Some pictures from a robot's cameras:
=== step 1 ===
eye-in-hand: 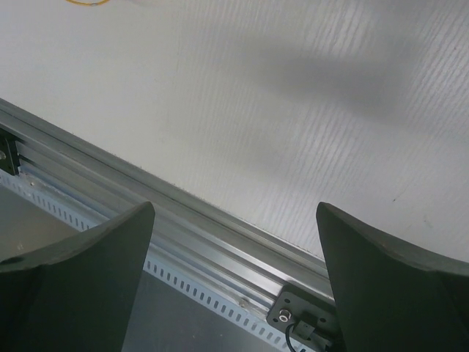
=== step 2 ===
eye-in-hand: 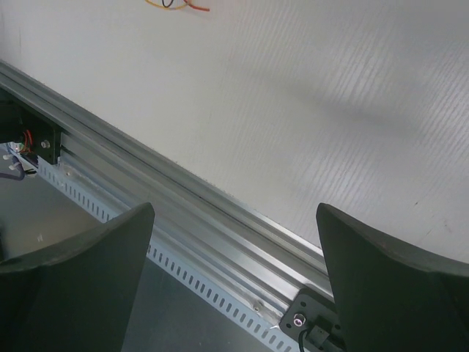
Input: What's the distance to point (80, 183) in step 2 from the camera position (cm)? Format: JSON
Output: {"estimate_cm": 44.9}
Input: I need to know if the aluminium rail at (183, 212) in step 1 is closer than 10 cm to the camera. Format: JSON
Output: {"estimate": false}
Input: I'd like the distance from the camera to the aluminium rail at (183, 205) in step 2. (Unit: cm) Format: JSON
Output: {"estimate_cm": 36.0}
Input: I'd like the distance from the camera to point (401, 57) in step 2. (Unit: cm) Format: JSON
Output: {"estimate_cm": 20.9}
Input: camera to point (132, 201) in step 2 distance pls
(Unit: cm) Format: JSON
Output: {"estimate_cm": 40.3}
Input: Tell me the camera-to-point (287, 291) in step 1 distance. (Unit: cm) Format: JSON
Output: {"estimate_cm": 30.2}
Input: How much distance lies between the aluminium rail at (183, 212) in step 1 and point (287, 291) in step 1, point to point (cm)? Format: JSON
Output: {"estimate_cm": 14.1}
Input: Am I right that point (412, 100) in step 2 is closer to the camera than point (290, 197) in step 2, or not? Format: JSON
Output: {"estimate": true}
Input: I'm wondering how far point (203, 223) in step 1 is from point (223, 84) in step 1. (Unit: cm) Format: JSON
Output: {"estimate_cm": 15.4}
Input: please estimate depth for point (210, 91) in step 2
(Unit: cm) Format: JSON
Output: {"estimate_cm": 29.3}
